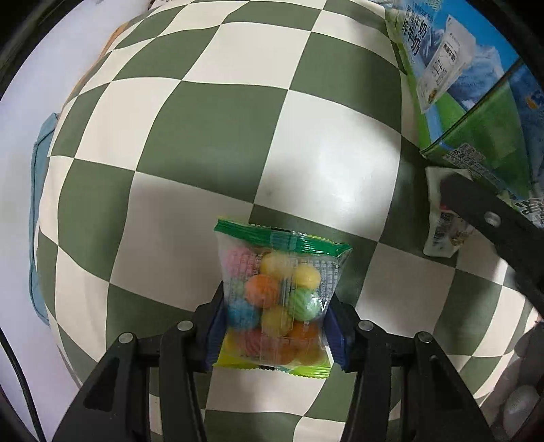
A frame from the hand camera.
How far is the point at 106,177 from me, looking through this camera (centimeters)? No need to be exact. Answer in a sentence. The z-distance from the camera to the point at 106,177 is 11 centimeters.
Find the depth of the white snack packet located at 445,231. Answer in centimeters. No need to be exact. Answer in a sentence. The camera is separated from the white snack packet located at 445,231 by 10 centimeters.
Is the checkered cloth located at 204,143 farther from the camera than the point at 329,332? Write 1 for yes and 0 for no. 1
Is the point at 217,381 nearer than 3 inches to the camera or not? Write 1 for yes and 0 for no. 0
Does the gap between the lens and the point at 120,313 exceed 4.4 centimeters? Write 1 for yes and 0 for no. 1
